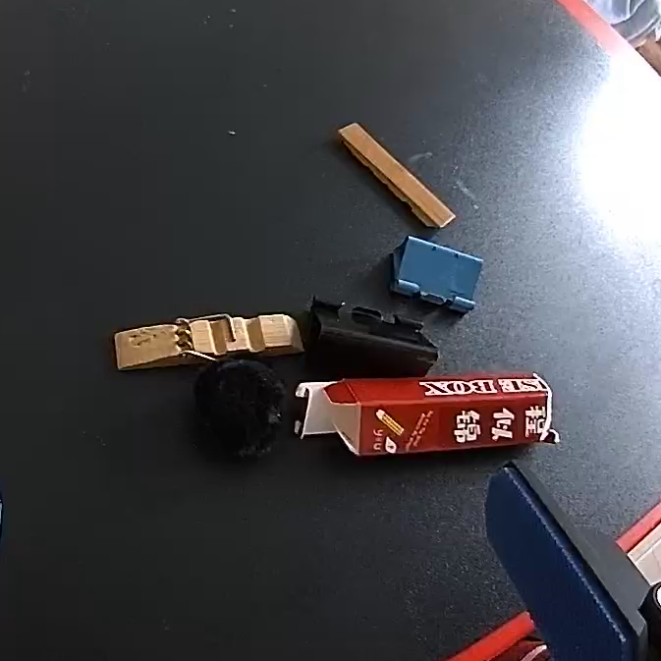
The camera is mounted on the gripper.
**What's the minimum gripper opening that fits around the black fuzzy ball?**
0.027 metres

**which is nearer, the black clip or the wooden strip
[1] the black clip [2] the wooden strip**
1

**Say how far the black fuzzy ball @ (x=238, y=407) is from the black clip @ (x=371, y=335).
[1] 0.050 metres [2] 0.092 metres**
1

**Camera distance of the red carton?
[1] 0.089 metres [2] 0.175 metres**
2

